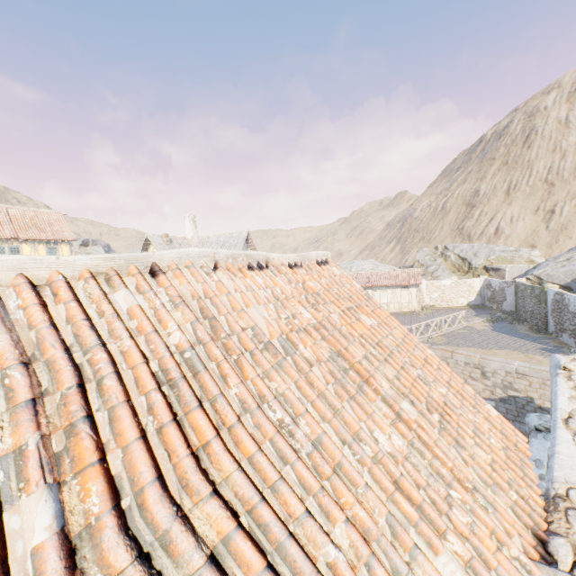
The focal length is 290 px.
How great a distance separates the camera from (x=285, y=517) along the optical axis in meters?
1.66

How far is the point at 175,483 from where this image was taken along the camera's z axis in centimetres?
149

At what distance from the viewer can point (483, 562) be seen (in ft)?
7.16

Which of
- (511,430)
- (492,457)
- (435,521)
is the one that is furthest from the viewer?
(511,430)

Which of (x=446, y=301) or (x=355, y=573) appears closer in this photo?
(x=355, y=573)

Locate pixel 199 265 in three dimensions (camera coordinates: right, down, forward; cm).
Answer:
(-94, -24, 304)

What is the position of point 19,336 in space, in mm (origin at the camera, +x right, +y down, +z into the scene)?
(-1510, 271, 1619)

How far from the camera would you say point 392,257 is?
7238cm

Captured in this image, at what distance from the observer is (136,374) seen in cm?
179

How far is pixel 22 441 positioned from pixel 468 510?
3.29 metres

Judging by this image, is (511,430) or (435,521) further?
(511,430)

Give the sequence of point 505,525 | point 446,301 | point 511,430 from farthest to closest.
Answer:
1. point 446,301
2. point 511,430
3. point 505,525

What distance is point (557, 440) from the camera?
4258mm

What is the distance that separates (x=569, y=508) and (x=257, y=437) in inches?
144

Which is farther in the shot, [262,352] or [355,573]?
[262,352]

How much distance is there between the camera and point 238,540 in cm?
142

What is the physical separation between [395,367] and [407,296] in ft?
97.4

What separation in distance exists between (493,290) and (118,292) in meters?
34.8

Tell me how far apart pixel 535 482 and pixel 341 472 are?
10.2ft

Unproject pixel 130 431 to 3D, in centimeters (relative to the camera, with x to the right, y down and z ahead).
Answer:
(-82, 75, 151)

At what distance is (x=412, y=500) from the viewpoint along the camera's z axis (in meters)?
2.25

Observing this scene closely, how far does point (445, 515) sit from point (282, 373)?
1705 millimetres

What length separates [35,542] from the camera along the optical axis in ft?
3.56
